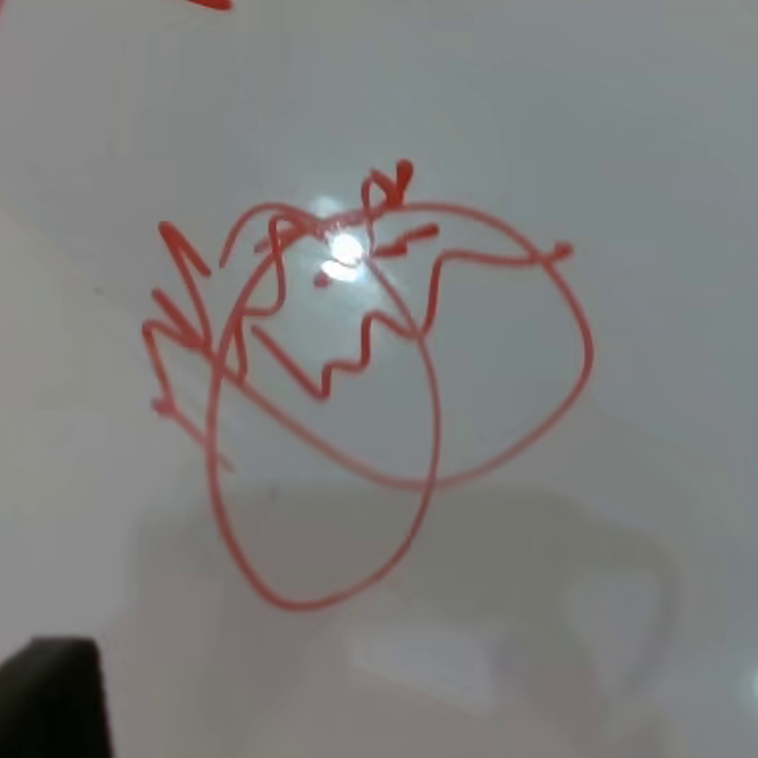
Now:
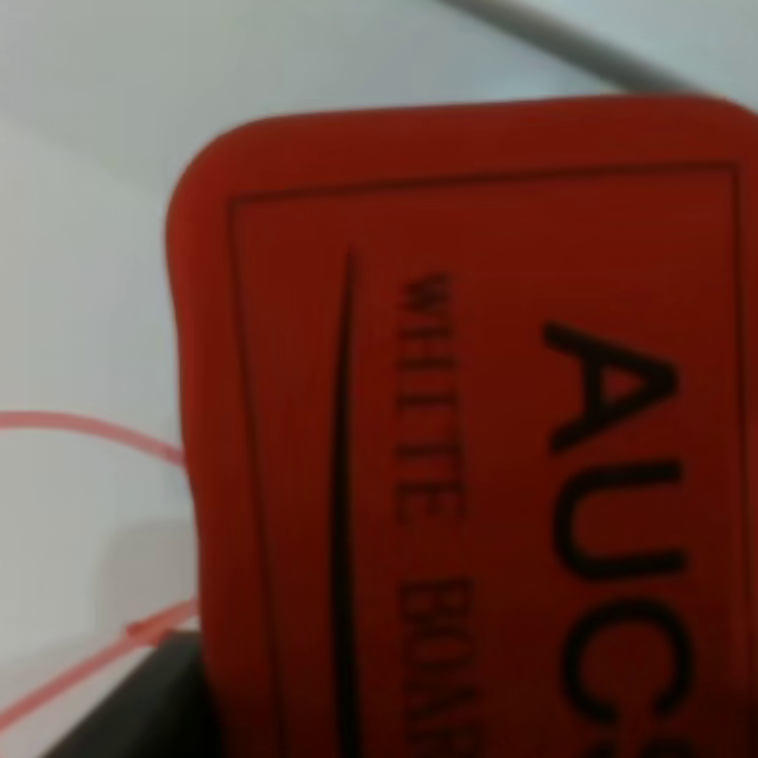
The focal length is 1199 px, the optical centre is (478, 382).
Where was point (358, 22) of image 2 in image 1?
out of view
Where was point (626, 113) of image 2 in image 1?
out of view
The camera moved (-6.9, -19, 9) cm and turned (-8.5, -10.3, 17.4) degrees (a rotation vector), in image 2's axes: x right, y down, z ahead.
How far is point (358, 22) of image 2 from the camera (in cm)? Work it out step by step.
Same point in image 1: out of view, so can't triangulate
Depth ≈ 16.9 cm
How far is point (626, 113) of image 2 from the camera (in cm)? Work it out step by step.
Same point in image 1: out of view, so can't triangulate
Depth ≈ 9.2 cm
